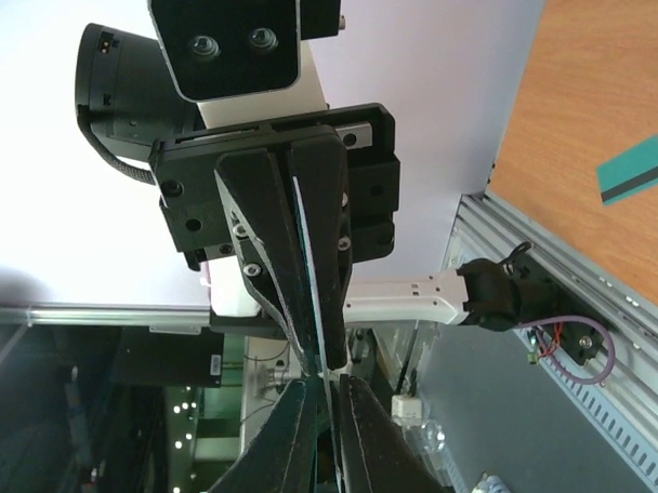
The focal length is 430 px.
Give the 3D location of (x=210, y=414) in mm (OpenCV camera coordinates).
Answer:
(-1108, 1574, 3950)

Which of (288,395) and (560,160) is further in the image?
(560,160)

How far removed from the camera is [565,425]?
562 millimetres

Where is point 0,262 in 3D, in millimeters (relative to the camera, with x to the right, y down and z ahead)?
(-588, 28, 747)

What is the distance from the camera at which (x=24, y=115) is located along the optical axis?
0.65 metres

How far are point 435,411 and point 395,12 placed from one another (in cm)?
79.2

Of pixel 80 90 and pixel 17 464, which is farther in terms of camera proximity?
pixel 17 464

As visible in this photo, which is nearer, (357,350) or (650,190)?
(650,190)

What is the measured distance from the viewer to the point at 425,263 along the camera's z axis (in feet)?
3.05

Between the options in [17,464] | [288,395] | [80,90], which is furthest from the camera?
[17,464]

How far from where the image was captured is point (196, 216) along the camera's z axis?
17.9cm

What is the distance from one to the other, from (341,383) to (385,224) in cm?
11.8

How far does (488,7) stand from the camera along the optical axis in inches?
27.67

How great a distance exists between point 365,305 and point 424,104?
0.42 metres

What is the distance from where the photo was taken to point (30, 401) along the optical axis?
304.5 cm

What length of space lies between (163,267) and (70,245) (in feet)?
0.54

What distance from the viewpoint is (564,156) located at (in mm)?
592

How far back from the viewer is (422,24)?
0.70 metres

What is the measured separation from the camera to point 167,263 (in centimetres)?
81.1

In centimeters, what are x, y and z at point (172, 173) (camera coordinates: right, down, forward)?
(-5.9, -2.8, 16.0)

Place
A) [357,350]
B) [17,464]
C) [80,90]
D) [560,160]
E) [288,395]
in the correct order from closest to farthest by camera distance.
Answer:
[288,395]
[80,90]
[560,160]
[357,350]
[17,464]

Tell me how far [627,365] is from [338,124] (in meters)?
0.49

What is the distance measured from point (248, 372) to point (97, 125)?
922 millimetres
